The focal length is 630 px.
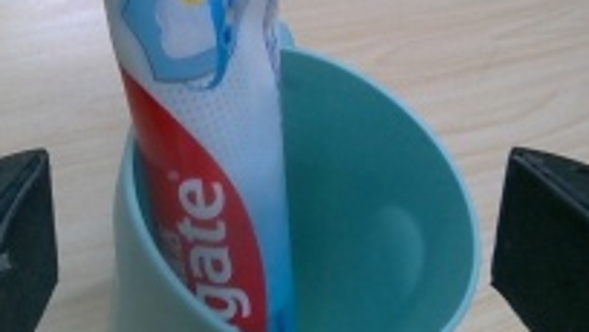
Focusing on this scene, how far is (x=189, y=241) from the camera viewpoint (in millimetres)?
136

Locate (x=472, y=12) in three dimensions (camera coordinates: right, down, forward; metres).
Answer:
(0.110, -0.097, 0.409)

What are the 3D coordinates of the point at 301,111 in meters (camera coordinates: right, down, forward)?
(0.001, -0.016, 0.185)

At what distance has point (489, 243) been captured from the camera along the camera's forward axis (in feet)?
0.978

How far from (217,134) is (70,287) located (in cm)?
11.8

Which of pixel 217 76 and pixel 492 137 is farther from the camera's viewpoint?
pixel 492 137

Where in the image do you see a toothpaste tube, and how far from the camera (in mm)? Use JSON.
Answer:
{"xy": [203, 73], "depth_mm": 117}

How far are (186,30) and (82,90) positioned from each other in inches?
6.49

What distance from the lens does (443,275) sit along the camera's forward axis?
158mm

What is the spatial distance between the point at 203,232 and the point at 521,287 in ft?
0.214

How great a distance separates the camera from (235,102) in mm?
124

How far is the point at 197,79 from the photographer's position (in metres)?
0.117

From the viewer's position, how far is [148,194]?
0.134 m

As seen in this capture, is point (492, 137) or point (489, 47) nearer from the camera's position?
point (492, 137)

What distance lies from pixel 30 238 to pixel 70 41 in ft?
0.696

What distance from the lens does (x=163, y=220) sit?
13.5 centimetres

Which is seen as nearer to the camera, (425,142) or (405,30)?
(425,142)

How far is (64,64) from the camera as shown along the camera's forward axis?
0.869 ft

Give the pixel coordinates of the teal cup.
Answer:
(304, 278)
